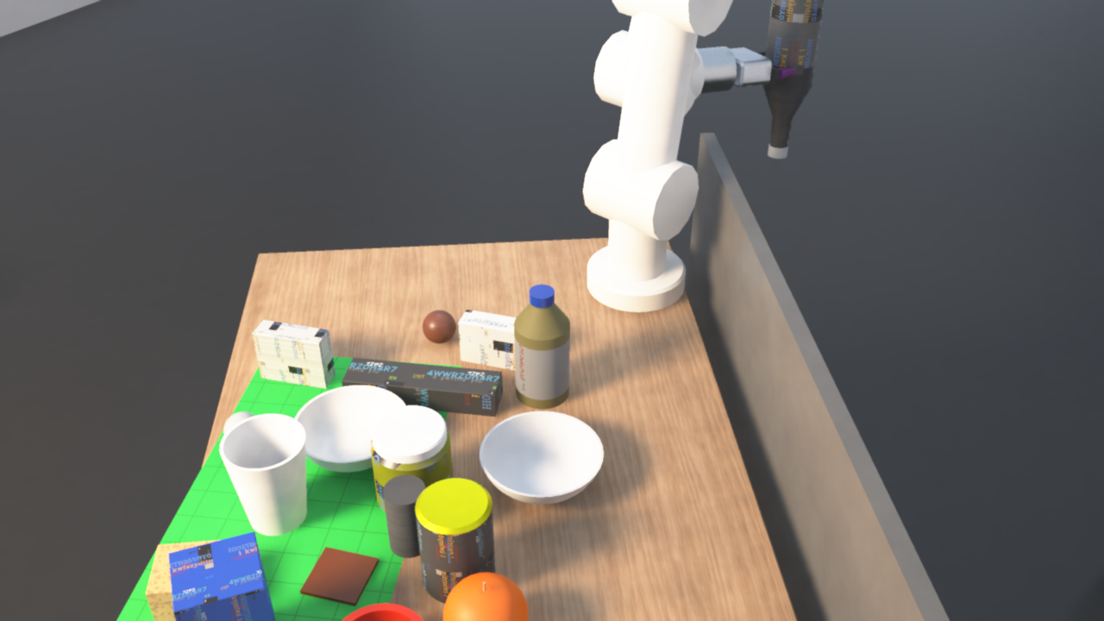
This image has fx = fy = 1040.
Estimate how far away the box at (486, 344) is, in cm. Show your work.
Actual span: about 6.9 cm
Opposite edges: (483, 364), (492, 314)
Apparent span = sqrt((492 - 483)^2 + (364 - 314)^2) = 51 px
Depth = focal length * actual span / apparent span = 1040 * 6.9 / 51 = 140.7 cm
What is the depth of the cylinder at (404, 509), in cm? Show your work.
Actual span: about 8.8 cm
Opposite edges: (404, 475), (404, 557)
Apparent span = 557 - 475 = 82 px
Depth = focal length * actual span / apparent span = 1040 * 8.8 / 82 = 111.6 cm
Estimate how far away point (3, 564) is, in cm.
204.6
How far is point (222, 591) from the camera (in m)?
0.903
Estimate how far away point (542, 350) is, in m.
1.224
